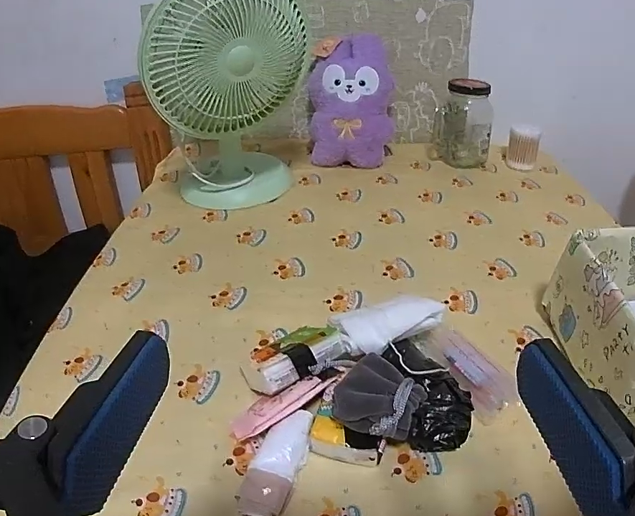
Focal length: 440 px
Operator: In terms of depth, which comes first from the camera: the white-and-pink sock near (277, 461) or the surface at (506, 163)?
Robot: The white-and-pink sock near (277, 461).
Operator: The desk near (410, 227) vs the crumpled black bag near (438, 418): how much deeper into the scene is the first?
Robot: 26.4 cm.
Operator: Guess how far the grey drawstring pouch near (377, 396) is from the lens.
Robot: 27.4 cm.
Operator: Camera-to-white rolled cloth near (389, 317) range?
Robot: 34.9 cm.
